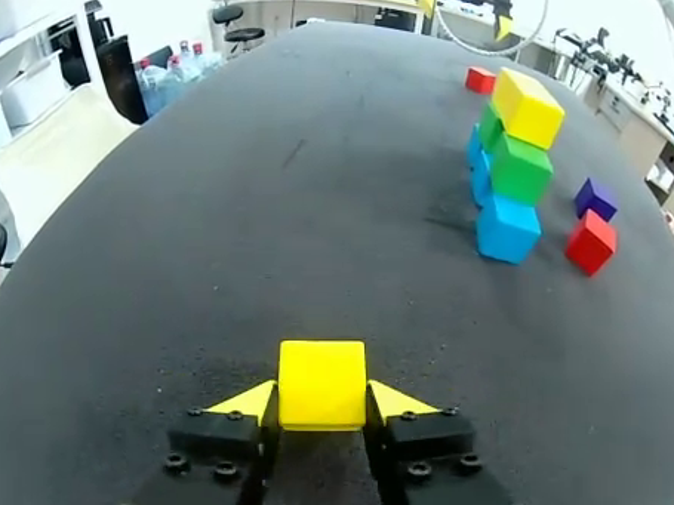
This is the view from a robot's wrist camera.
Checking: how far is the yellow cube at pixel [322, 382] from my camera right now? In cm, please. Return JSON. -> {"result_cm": 9.9}
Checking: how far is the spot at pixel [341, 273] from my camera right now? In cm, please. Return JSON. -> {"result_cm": 16.2}
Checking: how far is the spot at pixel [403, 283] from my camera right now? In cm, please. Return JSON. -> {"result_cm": 16.1}
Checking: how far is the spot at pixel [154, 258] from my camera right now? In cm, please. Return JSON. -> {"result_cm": 15.9}
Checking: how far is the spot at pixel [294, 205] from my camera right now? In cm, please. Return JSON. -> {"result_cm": 19.2}
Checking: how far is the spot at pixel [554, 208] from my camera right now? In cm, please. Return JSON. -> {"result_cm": 21.9}
